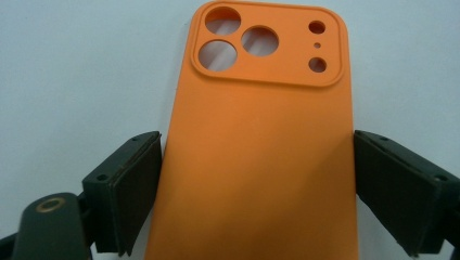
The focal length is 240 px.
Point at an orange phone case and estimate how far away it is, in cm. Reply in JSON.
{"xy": [254, 203], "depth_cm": 8.0}
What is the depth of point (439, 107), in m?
0.109
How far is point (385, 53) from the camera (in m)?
0.118
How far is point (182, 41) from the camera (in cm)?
12.3
